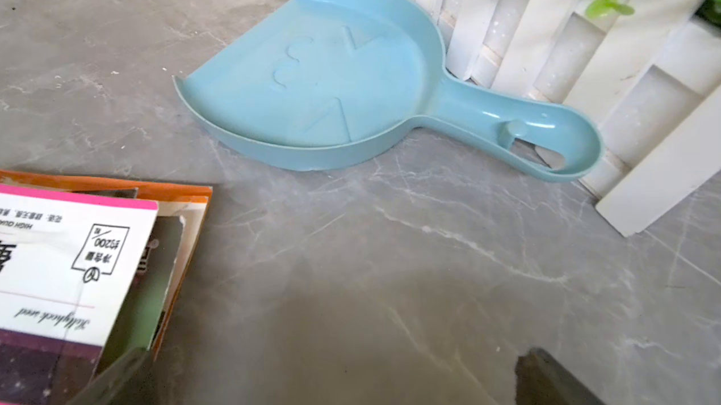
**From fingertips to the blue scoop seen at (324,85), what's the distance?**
0.159m.

